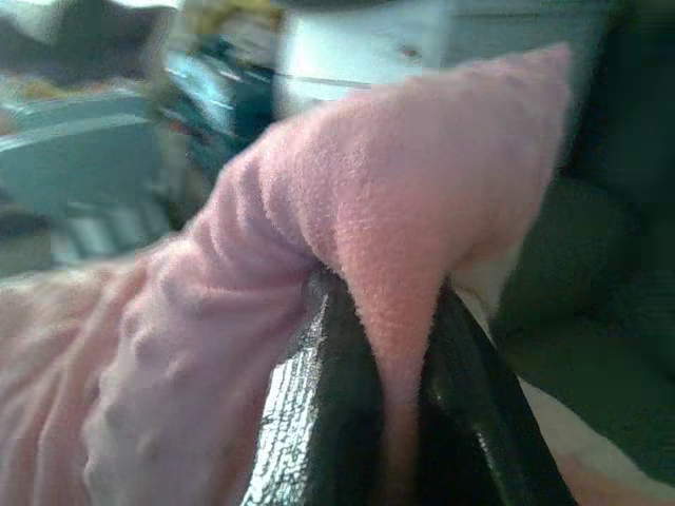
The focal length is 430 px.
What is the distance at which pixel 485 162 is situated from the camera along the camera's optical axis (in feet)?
0.258

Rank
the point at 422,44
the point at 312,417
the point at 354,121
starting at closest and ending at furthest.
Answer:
the point at 312,417
the point at 354,121
the point at 422,44

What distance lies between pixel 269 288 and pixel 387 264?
0.047m

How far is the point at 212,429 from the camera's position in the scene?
9.7cm

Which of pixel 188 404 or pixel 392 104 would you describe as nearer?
pixel 392 104

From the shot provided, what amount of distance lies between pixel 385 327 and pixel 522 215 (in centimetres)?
5.3

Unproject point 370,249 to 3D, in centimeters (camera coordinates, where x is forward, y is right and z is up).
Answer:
(6.6, 0.5, 0.0)

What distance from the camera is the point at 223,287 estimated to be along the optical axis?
10.8 cm

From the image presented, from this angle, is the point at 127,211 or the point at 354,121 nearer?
the point at 354,121

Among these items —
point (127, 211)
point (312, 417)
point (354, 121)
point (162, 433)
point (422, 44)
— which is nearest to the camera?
point (312, 417)

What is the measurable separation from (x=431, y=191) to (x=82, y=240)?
1.281m

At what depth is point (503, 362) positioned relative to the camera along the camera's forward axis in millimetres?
63

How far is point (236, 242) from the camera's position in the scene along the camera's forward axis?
0.103 meters

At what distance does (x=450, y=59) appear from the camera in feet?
1.645

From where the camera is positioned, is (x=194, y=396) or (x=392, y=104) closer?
(x=392, y=104)

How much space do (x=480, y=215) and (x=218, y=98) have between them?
36.46 inches

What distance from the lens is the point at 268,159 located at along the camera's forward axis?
3.66 inches

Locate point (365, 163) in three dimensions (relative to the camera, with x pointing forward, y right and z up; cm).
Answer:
(7.0, 0.5, 1.5)

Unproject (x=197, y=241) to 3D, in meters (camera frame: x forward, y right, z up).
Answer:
(0.116, -0.038, 0.003)

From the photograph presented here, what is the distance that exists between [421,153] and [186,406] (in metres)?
0.077

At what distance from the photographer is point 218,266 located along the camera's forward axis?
0.108 meters

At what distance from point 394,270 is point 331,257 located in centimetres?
1.5

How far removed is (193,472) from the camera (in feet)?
0.313
